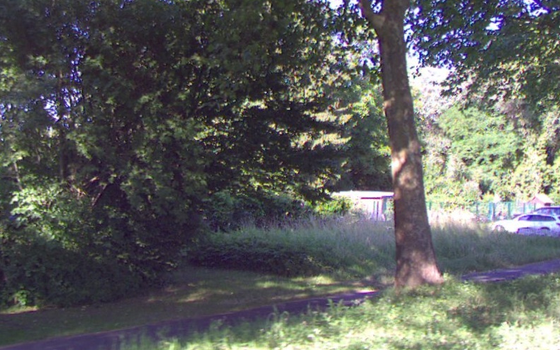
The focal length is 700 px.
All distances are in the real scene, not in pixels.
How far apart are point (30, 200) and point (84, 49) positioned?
429 centimetres

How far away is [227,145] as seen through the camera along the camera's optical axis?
64.3 ft

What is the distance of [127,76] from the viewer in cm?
1701

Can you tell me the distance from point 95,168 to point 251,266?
725 cm

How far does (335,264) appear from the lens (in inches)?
899

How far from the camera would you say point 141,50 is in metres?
16.7

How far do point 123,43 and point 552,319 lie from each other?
39.7 ft

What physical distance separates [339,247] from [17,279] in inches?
471

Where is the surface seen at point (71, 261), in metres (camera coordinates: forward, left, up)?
(16.38, 4.98, -2.02)

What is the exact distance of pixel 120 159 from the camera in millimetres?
16077

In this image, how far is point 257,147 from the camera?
19479mm

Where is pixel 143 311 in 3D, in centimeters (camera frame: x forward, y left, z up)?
(1476, 290, -281)

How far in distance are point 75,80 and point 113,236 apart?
390 cm

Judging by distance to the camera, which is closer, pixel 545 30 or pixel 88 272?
pixel 88 272

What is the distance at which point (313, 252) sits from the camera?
2262 cm

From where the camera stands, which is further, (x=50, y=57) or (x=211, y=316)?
(x=50, y=57)

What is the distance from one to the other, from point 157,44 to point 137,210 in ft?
13.5

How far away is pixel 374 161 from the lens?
64.3 meters

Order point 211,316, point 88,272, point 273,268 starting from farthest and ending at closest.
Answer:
point 273,268, point 88,272, point 211,316

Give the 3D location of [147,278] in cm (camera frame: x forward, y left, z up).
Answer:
(1875, 359, -271)

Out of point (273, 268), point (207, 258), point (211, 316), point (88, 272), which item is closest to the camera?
point (211, 316)

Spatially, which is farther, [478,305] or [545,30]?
[545,30]

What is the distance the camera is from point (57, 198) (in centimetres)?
1730
